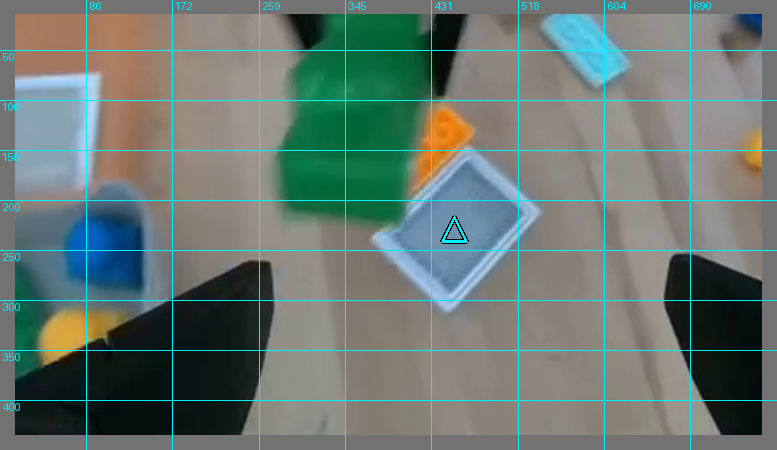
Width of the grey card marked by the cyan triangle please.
6.4 cm
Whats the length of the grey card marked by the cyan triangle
9.1 cm
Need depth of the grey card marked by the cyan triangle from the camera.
38.7 cm
